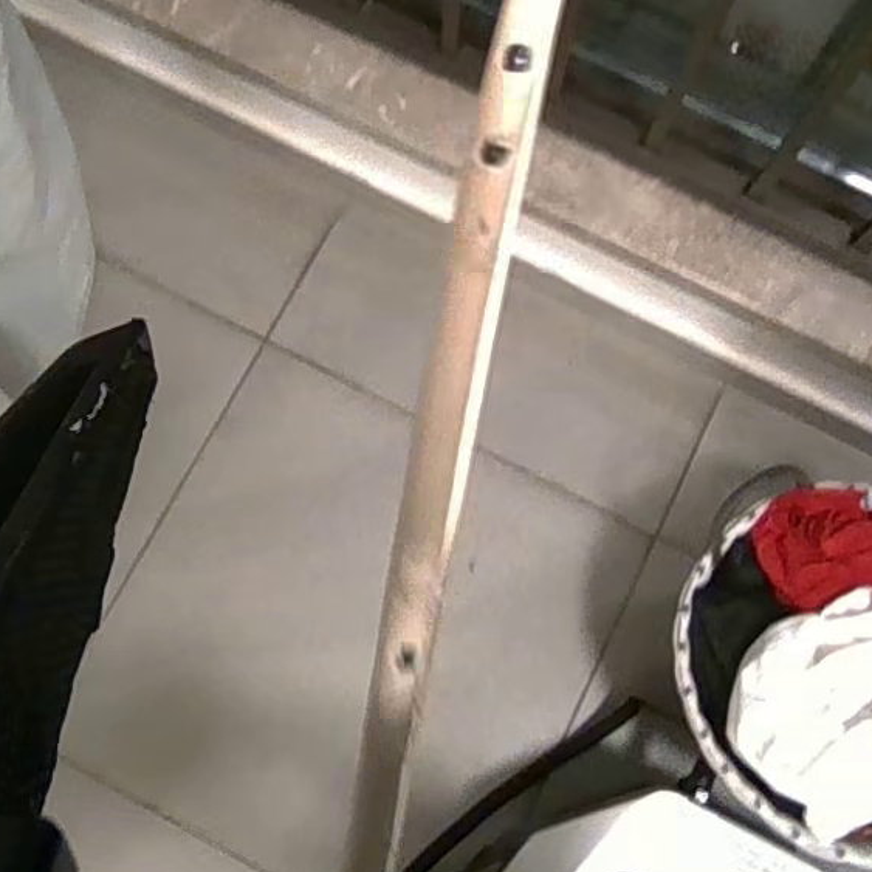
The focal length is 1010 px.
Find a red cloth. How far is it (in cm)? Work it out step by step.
Location: (832, 545)
Edge pixels: (824, 483), (843, 593)
Span in pixels = √((843 - 824)² + (593 - 483)²) = 112 px
Real span ≈ 11.2 cm
Depth = focal length × real span / span in pixels = 1010 × 11.2 / 112 = 101.0 cm
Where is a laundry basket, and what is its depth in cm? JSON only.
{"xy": [697, 669], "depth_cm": 99.7}
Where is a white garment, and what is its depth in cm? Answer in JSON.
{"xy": [863, 733], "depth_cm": 90.2}
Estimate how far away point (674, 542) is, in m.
1.352
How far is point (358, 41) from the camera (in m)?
1.209
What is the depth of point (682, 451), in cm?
137.5
